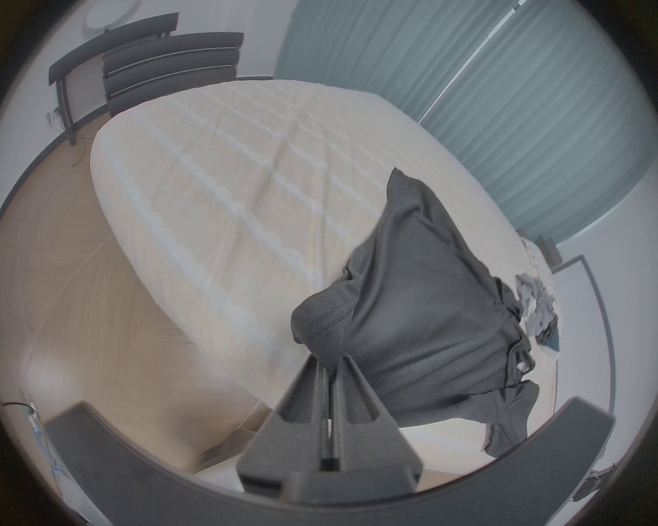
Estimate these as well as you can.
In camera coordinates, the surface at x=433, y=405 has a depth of 6.0 in.
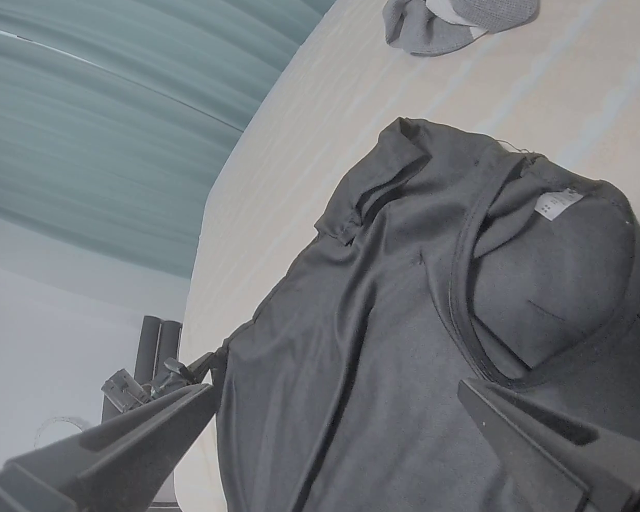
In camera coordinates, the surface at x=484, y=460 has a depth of 4.8 in.
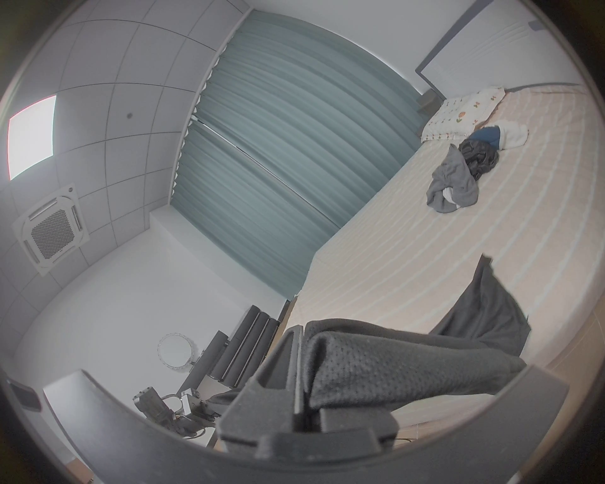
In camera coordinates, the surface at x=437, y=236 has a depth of 18.1 in.
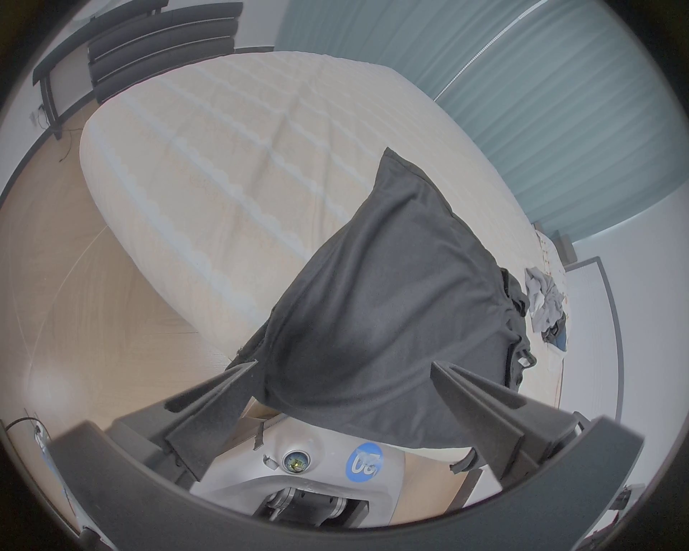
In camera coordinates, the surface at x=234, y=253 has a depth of 6.1 in.
